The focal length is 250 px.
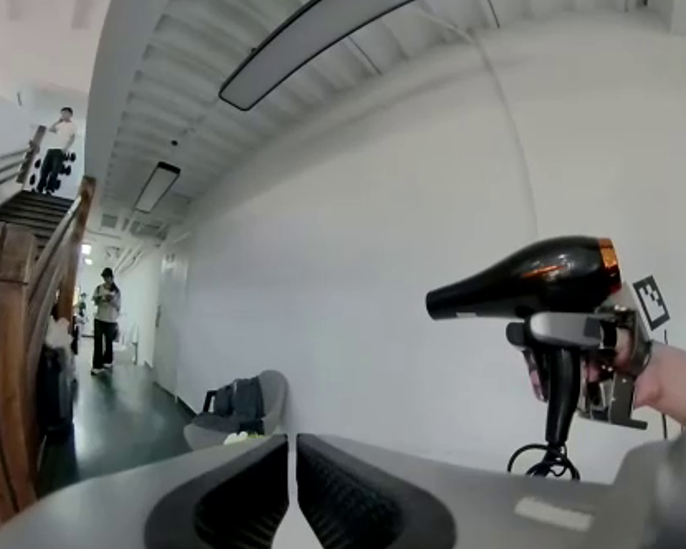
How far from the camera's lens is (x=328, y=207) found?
1.385 metres

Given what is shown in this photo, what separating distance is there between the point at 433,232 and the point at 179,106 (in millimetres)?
1952

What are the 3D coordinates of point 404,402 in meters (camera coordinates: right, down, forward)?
(0.258, 0.498, 0.912)

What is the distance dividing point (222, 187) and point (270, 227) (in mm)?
1158

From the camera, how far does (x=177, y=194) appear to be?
279.2cm

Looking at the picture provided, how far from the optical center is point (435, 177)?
1.053 metres

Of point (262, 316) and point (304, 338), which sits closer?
point (304, 338)

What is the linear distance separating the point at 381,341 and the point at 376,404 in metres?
0.271

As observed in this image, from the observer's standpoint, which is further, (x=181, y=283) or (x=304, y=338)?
(x=181, y=283)

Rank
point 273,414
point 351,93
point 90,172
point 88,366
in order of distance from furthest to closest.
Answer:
point 88,366, point 90,172, point 351,93, point 273,414

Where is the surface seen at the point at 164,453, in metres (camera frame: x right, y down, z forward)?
(-1.290, 1.309, 1.244)

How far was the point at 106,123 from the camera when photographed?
130.9 cm

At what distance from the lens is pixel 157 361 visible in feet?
9.172

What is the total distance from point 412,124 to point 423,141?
13.3cm

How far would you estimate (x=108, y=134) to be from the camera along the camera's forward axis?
1446mm

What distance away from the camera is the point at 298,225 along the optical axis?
4.945ft

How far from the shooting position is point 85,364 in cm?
255.2

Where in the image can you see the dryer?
(539,275)
